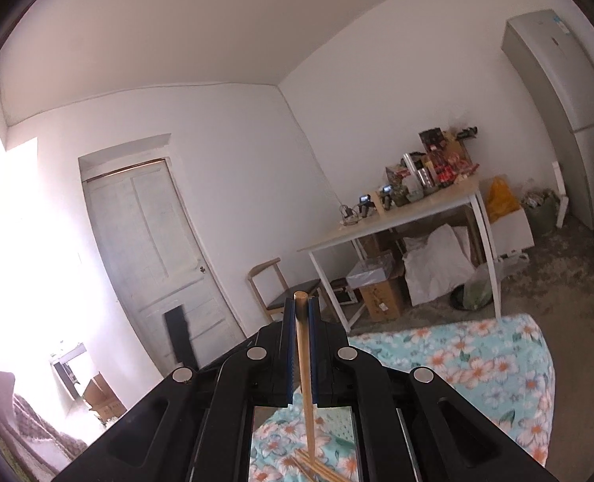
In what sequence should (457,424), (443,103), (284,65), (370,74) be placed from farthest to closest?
(284,65)
(370,74)
(443,103)
(457,424)

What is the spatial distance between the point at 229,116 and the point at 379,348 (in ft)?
8.00

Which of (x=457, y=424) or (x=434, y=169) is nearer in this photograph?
(x=457, y=424)

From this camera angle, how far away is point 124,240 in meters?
1.51

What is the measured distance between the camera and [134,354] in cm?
114.8

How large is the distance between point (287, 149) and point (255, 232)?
3.573ft

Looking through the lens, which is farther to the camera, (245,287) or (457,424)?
(245,287)

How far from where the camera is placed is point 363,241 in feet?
6.65

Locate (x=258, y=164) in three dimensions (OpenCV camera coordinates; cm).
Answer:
(-37.8, -75.4, 228.1)

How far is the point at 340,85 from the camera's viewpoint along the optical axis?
2202mm

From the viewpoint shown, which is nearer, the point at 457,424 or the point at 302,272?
the point at 457,424

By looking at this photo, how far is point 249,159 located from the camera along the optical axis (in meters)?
2.23

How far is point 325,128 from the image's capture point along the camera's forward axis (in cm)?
254.8

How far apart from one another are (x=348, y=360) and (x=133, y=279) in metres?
1.90

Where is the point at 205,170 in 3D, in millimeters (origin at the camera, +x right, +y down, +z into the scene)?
(-790, -612, 1936)

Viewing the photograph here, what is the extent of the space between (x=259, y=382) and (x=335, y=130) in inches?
108.27

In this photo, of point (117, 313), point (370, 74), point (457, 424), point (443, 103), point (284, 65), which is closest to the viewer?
point (457, 424)

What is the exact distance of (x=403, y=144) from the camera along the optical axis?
6.577 feet

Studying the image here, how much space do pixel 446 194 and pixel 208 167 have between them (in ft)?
5.95

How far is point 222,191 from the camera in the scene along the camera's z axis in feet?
6.52

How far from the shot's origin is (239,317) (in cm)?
189.8

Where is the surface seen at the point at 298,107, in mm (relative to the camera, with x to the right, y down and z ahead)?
(8, -1643, 2681)

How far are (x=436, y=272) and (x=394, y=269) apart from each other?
305 millimetres
